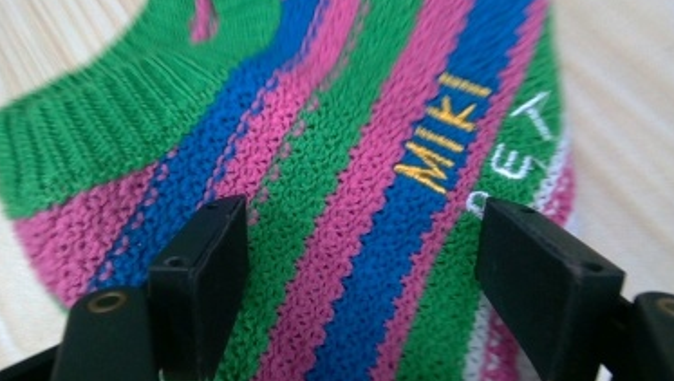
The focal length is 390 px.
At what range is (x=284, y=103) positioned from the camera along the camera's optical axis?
0.370ft

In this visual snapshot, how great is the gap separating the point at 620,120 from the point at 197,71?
13.4 centimetres

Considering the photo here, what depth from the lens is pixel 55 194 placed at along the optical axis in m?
0.100

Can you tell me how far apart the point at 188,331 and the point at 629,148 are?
13.6 cm

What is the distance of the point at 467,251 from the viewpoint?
0.320ft

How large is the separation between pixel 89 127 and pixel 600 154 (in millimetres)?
156

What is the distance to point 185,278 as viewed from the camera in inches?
2.47

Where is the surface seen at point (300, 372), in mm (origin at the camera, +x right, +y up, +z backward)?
(-8, -42, -90)

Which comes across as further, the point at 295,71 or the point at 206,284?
the point at 295,71

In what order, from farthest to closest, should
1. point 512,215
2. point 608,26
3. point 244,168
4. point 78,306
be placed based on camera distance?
point 608,26 → point 244,168 → point 512,215 → point 78,306

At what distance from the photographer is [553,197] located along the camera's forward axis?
0.400ft

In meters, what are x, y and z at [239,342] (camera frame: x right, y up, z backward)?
(-0.023, -0.036, -0.092)

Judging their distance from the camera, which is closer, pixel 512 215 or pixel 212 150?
pixel 512 215

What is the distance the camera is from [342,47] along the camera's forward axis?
0.120 m

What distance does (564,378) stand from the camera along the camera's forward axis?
0.068 metres

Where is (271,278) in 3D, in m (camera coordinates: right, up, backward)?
(-0.016, -0.022, -0.096)

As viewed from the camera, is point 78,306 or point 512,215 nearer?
point 78,306

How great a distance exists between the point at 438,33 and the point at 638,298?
0.089 metres

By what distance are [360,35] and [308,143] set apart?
0.040 metres

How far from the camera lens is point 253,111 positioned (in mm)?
112

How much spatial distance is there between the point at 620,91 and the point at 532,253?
0.295 ft

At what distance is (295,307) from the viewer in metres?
0.094

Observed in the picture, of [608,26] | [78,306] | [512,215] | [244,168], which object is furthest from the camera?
[608,26]
